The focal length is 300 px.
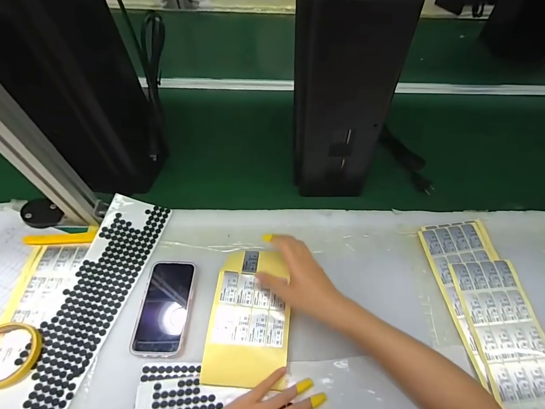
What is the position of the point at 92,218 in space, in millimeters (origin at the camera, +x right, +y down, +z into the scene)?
(-321, 30, 573)

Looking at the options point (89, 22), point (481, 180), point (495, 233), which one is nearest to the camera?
point (89, 22)

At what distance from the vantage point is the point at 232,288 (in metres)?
0.471

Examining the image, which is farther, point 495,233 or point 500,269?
point 495,233

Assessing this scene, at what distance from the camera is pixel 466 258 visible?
51.3 centimetres

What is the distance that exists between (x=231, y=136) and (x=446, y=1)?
3.238ft

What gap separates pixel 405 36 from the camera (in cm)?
38.5

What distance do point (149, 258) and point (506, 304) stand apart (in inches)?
24.33

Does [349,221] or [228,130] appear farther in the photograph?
[228,130]

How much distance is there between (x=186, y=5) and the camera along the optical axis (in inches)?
44.20

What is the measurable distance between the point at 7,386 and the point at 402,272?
0.620 metres

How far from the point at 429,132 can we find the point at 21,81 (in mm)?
1175

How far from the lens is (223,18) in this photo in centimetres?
169.1

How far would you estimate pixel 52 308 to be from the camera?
1.622ft

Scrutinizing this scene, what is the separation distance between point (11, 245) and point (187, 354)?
14.88 inches

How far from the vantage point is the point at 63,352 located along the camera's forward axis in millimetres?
457

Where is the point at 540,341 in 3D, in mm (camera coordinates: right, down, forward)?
(423, 217, 422)

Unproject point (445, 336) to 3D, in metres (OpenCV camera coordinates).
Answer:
(0.279, 0.213, 0.445)

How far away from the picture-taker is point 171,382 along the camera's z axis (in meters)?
0.424

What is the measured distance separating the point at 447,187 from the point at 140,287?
1.032 metres

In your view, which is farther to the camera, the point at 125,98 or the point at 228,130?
the point at 228,130

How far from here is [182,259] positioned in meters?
0.529

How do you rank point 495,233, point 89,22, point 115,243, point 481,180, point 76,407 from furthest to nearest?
point 481,180 → point 495,233 → point 115,243 → point 89,22 → point 76,407
